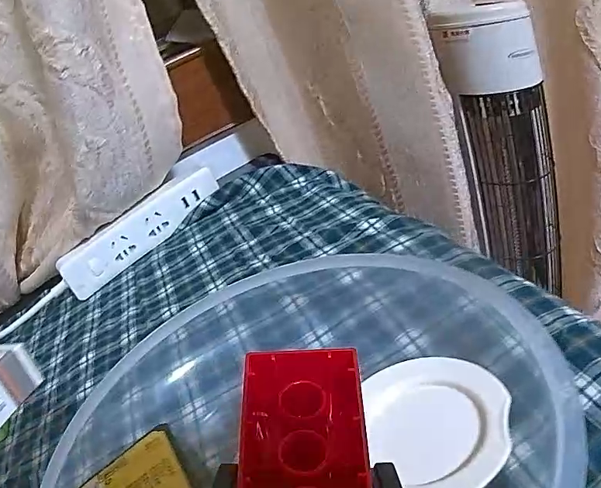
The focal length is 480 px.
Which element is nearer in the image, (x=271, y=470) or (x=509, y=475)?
(x=271, y=470)

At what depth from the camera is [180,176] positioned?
19.61 inches

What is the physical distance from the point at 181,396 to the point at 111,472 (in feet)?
0.29

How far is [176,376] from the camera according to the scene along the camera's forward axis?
251 millimetres

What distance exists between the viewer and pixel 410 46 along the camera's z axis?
1.420 ft

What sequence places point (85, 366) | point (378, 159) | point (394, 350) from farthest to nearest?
point (378, 159) > point (85, 366) > point (394, 350)

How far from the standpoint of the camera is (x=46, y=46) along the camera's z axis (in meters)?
0.35

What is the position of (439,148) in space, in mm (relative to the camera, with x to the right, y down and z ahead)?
(143, -105, 486)

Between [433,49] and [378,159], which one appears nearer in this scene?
[433,49]

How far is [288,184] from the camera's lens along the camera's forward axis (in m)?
0.47

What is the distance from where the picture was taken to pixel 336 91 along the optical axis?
52.5cm

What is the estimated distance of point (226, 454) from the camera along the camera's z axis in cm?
20.2

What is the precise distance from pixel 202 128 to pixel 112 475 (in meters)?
0.47

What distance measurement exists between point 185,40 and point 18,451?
1.540 feet

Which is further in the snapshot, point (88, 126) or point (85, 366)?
point (88, 126)

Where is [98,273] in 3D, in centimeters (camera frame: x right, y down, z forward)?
(-19.8, 2.2, 44.4)

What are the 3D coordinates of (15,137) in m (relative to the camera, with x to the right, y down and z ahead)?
(-0.309, -0.135, 0.456)

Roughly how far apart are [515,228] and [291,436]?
0.57m

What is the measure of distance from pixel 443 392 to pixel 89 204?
365 mm

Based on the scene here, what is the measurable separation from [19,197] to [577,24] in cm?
75.3

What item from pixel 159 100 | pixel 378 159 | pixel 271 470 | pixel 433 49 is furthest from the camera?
pixel 378 159

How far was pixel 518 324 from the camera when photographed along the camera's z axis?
0.16 m

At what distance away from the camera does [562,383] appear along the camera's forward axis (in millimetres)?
132
